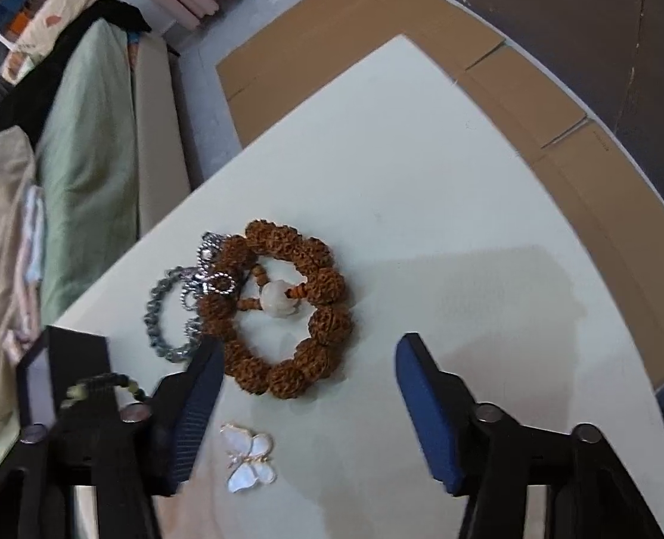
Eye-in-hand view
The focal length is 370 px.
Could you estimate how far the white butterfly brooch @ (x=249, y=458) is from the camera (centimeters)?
It's about 17.7cm away.
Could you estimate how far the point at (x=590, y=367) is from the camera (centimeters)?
It's about 11.2cm away.
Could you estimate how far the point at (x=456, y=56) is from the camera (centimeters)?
It's about 66.7cm away.
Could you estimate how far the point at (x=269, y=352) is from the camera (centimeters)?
It's about 18.9cm away.
